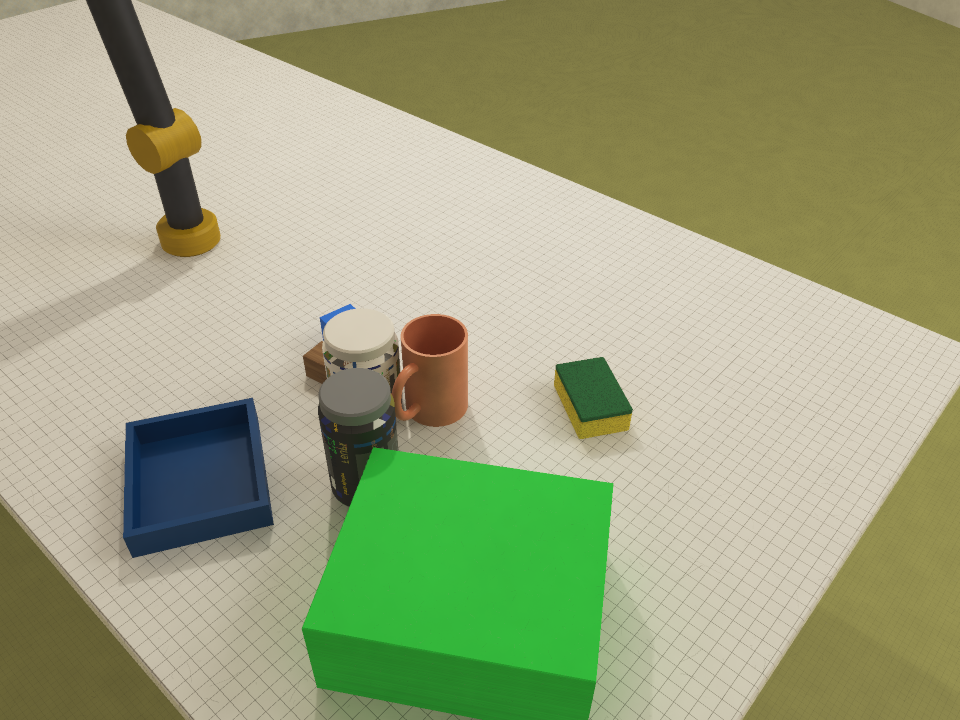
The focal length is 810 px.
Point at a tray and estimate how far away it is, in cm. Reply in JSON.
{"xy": [194, 477], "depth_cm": 79.9}
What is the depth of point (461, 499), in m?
0.671
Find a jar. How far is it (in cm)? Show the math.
Location: (354, 425)
Edges: (323, 442), (396, 429)
Apparent size = sqrt((396 - 323)**2 + (442 - 429)**2) = 74 px
True size ~ 6.6 cm
Distance from the camera = focal length * true size / apparent size = 810 * 6.6 / 74 = 72.2 cm
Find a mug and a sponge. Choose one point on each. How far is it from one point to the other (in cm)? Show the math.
Mug: pixel (433, 374), depth ~ 80.8 cm
Sponge: pixel (592, 398), depth ~ 84.6 cm
Offset across the image ~ 16.6 cm
Depth offset = 84.6 - 80.8 = 3.8 cm
Total distance = sqrt(offset across the image**2 + depth offset**2) = sqrt(16.6**2 + 3.8**2) = 17.0 cm
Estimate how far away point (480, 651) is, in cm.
57.0
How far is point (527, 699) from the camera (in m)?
0.588
